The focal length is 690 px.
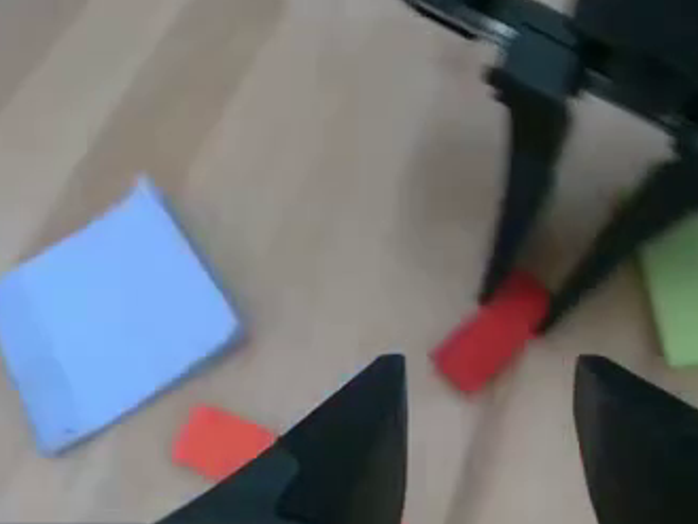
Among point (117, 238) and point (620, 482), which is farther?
point (117, 238)

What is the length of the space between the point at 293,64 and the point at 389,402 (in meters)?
0.248

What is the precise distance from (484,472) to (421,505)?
23 millimetres

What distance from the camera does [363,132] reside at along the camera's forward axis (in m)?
0.287

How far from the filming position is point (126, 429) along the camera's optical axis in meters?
0.242

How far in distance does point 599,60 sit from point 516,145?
0.035 m

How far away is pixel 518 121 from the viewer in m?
0.209

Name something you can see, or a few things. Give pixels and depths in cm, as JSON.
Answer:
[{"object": "red block", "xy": [491, 332], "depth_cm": 23.3}]

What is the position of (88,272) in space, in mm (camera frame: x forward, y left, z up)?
(267, 96, -4)

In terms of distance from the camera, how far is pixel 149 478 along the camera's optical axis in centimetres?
23.3

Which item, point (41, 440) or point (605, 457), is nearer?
point (605, 457)

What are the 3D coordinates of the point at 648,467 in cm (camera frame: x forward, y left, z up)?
(7.4, -3.4, -2.3)

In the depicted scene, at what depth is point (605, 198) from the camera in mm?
256

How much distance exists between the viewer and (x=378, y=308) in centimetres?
24.9

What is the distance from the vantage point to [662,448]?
0.070 metres

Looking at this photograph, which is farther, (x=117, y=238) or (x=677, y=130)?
(x=117, y=238)

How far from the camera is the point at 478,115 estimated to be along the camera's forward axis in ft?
0.930

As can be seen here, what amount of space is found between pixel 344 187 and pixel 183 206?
0.064m
